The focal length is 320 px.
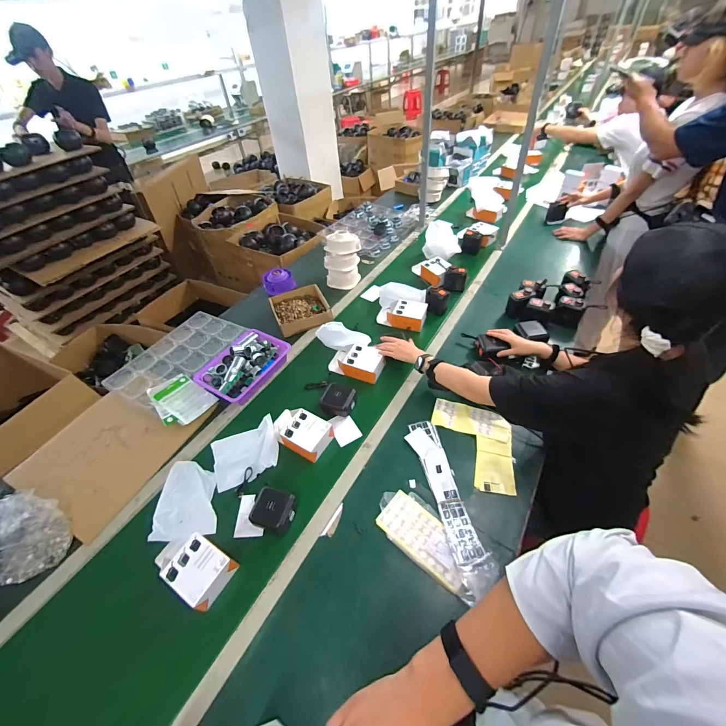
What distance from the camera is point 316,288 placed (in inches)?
54.65

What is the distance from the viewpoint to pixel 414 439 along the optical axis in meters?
0.91

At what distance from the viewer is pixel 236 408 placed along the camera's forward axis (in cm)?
103.1

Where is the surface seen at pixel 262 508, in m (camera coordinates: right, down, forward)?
(-0.248, 0.358, 0.792)

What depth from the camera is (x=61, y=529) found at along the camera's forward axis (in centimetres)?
80.8

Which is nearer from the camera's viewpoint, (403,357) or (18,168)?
(403,357)

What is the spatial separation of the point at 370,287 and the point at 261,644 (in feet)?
4.04

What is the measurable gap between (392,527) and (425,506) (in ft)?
0.32

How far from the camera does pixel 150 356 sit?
122.6cm

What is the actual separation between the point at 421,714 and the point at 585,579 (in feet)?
0.70

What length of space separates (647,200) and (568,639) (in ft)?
5.83

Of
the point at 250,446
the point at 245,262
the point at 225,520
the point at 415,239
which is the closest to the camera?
the point at 225,520

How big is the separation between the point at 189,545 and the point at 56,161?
2.35 m

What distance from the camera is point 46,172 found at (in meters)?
1.85

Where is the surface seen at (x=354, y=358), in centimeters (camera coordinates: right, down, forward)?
(-2.8, -1.4, 108.2)

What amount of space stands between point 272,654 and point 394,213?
189.9 cm

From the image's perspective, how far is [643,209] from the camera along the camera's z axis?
140.7 centimetres

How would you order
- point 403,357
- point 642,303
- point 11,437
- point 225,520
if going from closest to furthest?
point 642,303
point 225,520
point 403,357
point 11,437

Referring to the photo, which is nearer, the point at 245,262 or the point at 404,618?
the point at 404,618

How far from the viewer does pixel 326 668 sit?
58.6 centimetres

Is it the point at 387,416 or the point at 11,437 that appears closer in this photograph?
the point at 387,416

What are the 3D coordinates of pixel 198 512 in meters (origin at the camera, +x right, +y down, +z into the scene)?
(-0.398, 0.362, 0.777)

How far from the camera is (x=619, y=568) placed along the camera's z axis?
28.0 cm
